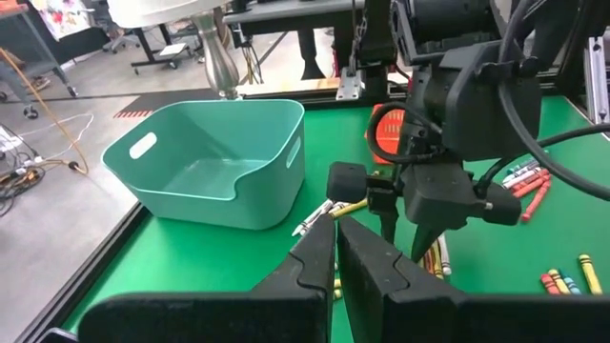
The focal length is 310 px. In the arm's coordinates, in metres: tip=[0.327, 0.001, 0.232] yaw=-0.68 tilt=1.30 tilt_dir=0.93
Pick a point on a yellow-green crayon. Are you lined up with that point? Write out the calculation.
Yellow-green crayon: pixel (570, 284)
Spot straight below the gripper: below the picture
Offset right in the picture ≈ 0.221 m
Offset up in the picture ≈ 0.107 m
Picture right, in the arm's axes = (cos(yaw), sin(yaw)) = (cos(-0.68), sin(-0.68)) = (0.778, -0.629)
Picture up, in the arm's axes = (-sin(yaw), cos(yaw)) = (0.629, 0.778)
Move = offset right × picture right + offset up × picture up = 0.221 × (0.778, -0.629) + 0.107 × (0.629, 0.778) = (0.239, -0.056) m
New position = tip + move = (0.327, 0.001) + (0.239, -0.056) = (0.566, -0.055) m
Distance to move = √(0.239² + (-0.056)²) = 0.245 m
Lined up (within 0.02 m)? 0.245 ≥ 0.02, so no
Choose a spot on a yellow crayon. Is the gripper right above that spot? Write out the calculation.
Yellow crayon: pixel (585, 260)
Spot straight below the gripper: below the picture
Offset right in the picture ≈ 0.251 m
Offset up in the picture ≈ 0.131 m
Picture right, in the arm's axes = (cos(yaw), sin(yaw)) = (cos(-0.68), sin(-0.68)) = (0.778, -0.629)
Picture up, in the arm's axes = (-sin(yaw), cos(yaw)) = (0.629, 0.778)
Move = offset right × picture right + offset up × picture up = 0.251 × (0.778, -0.629) + 0.131 × (0.629, 0.778) = (0.278, -0.056) m
New position = tip + move = (0.327, 0.001) + (0.278, -0.056) = (0.605, -0.055) m
Distance to move = √(0.278² + (-0.056)²) = 0.284 m
Lined up (within 0.02 m)? 0.284 ≥ 0.02, so no
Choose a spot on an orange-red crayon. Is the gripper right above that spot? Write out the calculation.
Orange-red crayon: pixel (543, 191)
Spot straight below the gripper: below the picture
Offset right in the picture ≈ 0.272 m
Offset up in the picture ≈ 0.238 m
Picture right, in the arm's axes = (cos(yaw), sin(yaw)) = (cos(-0.68), sin(-0.68)) = (0.778, -0.629)
Picture up, in the arm's axes = (-sin(yaw), cos(yaw)) = (0.629, 0.778)
Move = offset right × picture right + offset up × picture up = 0.272 × (0.778, -0.629) + 0.238 × (0.629, 0.778) = (0.361, 0.014) m
New position = tip + move = (0.327, 0.001) + (0.361, 0.014) = (0.688, 0.015) m
Distance to move = √(0.361² + 0.014²) = 0.361 m
Lined up (within 0.02 m)? 0.361 ≥ 0.02, so no
